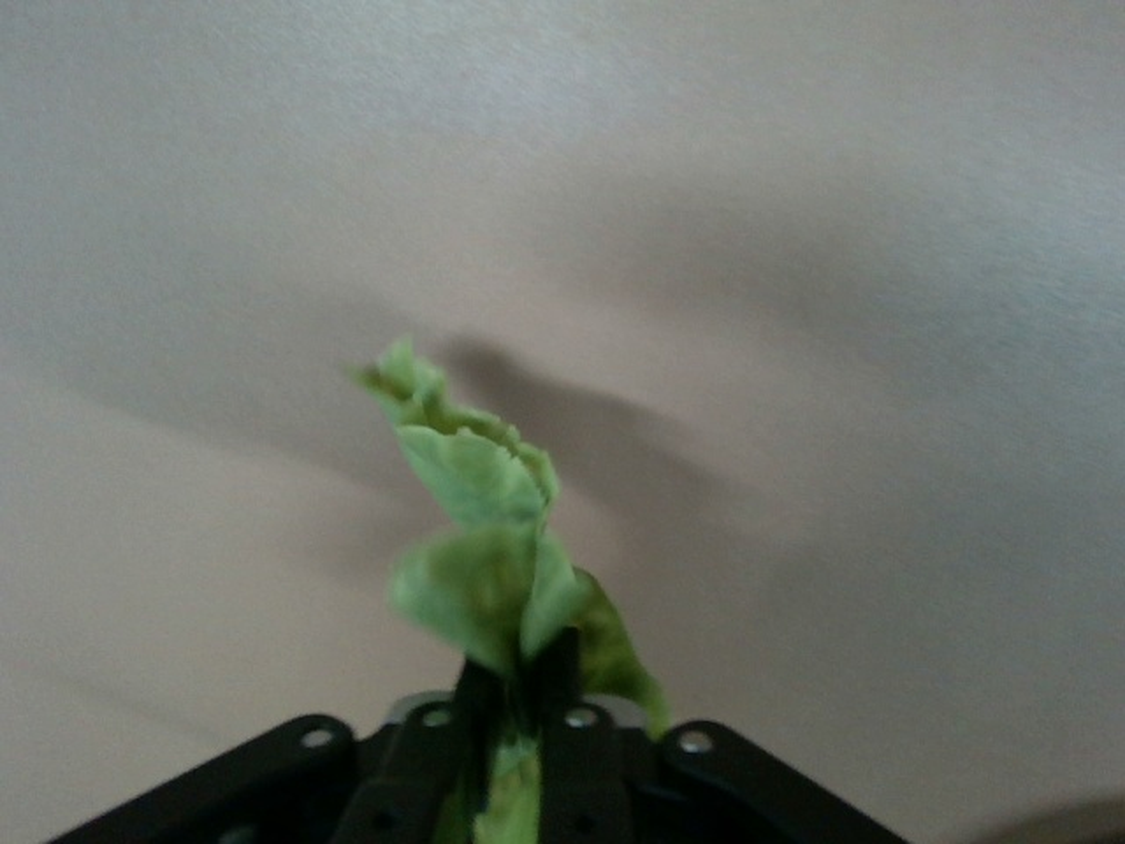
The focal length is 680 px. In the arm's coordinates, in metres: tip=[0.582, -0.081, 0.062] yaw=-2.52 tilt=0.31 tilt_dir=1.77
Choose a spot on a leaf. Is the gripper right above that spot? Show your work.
Leaf: at (484, 528)
Spot straight below the gripper: (525, 687)
Gap right in the image ~ -0.006 m
Gap up in the image ~ 0.046 m
Image right, in the arm's axes = (cos(yaw), sin(yaw)) = (cos(-2.52), sin(-2.52)) = (-0.813, -0.582)
Image up, in the arm's axes = (-sin(yaw), cos(yaw)) = (0.582, -0.813)
Move = gap right * image right + gap up * image up = -0.006 * (-0.813, -0.582) + 0.046 * (0.582, -0.813) = (0.032, -0.034) m
New position = tip + move = (0.582, -0.081) + (0.032, -0.034) = (0.614, -0.115) m
Length of the move = sqrt(0.032**2 + (-0.034)**2) = 0.047 m
Lined up (within 0.02 m)? 0.047 >= 0.02, so no
